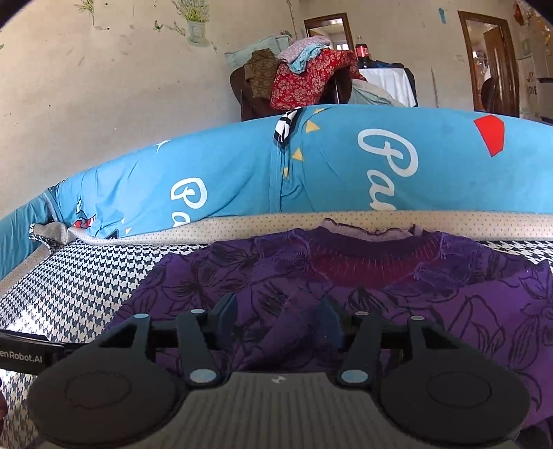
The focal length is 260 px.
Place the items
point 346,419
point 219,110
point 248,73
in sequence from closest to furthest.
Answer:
1. point 346,419
2. point 248,73
3. point 219,110

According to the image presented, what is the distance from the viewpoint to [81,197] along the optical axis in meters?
0.542

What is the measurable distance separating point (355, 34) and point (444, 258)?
13.710 ft

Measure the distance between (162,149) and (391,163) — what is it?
1.316ft

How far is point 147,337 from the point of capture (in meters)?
0.071

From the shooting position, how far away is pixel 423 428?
35 millimetres

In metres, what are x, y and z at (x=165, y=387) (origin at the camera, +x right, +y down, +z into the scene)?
(-0.026, 0.034, 0.049)

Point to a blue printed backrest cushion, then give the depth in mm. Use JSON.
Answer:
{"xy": [311, 173], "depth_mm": 356}

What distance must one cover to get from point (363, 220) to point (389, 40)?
13.226 ft

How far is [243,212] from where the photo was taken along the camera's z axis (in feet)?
1.314

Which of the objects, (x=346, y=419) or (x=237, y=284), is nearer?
(x=346, y=419)

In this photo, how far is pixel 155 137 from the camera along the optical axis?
40.03 inches

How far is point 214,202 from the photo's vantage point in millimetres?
405

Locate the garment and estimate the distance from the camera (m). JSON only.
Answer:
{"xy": [449, 304], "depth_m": 0.182}

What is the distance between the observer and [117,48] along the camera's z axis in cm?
71.7

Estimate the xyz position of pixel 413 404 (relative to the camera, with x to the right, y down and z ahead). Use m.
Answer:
(0.030, 0.036, 0.042)

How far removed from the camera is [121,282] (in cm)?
35.7

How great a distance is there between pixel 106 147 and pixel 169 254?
2.707ft
